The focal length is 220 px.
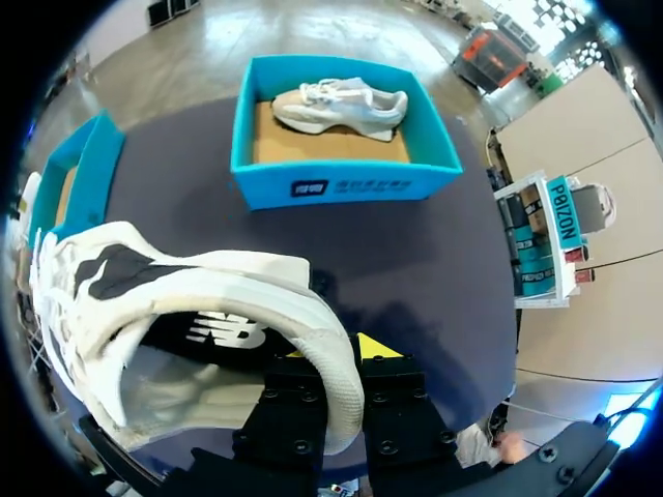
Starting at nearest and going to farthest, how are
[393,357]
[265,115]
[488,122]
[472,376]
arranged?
[393,357] < [265,115] < [472,376] < [488,122]

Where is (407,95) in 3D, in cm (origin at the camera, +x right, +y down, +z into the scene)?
(14.8, -38.2, 40.7)

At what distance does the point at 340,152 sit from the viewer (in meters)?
0.426

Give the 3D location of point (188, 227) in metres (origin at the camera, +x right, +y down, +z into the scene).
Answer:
(-0.295, -0.051, 0.328)

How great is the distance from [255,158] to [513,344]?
0.852 m

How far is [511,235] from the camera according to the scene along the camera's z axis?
1.171m

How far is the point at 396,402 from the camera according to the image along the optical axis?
66 mm

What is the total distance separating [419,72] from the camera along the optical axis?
185.0 cm

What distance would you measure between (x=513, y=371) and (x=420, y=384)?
736 mm

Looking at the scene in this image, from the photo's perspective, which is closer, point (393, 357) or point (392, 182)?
point (393, 357)

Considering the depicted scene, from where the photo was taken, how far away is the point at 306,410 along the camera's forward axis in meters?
0.061

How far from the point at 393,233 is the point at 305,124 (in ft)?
0.951

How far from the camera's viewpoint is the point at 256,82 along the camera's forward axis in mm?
332

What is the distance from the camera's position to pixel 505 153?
1.663 metres

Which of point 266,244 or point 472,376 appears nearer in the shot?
point 266,244

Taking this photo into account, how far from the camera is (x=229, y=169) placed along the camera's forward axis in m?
0.365

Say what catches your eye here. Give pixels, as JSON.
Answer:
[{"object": "sneaker", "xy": [206, 300]}]

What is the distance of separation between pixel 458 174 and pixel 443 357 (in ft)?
1.266
